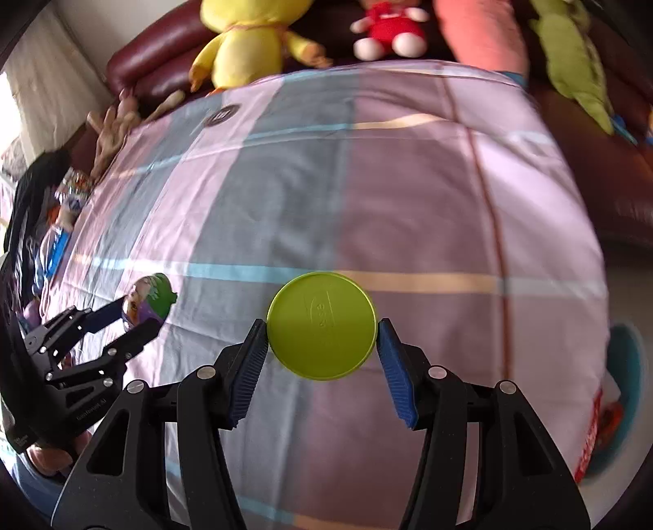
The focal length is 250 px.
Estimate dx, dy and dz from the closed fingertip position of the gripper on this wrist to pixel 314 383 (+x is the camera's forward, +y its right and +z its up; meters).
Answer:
(0.038, -0.007, -0.051)

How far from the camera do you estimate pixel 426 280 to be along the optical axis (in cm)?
18.1

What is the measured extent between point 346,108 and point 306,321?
1.025ft

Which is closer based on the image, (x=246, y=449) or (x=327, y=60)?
(x=246, y=449)

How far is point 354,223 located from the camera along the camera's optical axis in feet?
0.72

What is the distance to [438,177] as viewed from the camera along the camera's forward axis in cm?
22.0

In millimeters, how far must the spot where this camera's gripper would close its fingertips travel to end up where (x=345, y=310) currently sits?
23

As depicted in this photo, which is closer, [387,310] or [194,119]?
[387,310]

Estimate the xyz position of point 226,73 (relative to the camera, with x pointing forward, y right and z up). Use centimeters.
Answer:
(47.3, -24.5, 48.5)

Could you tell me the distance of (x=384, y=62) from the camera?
1.066 ft

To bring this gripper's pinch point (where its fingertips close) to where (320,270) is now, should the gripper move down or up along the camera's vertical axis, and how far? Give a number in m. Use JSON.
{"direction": "up", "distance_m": 0.031}

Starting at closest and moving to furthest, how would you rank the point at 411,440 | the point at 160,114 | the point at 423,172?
the point at 411,440
the point at 423,172
the point at 160,114

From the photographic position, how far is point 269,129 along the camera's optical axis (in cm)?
32.3

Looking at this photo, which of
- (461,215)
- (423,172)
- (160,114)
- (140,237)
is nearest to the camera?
(461,215)

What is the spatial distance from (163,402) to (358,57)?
72.6 centimetres

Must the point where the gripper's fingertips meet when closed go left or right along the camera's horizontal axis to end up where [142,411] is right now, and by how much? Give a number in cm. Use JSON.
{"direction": "left", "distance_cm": 5.6}

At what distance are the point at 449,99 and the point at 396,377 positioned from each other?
0.36 metres

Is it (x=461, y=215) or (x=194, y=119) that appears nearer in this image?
(x=461, y=215)

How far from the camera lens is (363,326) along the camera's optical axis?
11.1 centimetres

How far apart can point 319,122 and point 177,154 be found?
26.7 centimetres

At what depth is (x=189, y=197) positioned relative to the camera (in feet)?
0.97

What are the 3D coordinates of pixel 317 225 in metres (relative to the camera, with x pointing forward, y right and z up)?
(0.226, -0.004, 0.035)

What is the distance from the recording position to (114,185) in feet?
1.31

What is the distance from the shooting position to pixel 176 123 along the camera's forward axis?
0.44 meters

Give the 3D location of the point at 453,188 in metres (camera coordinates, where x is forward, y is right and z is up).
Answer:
(0.211, 0.126, 0.073)

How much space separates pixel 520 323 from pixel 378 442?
0.454 feet

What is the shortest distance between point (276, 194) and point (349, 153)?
93mm
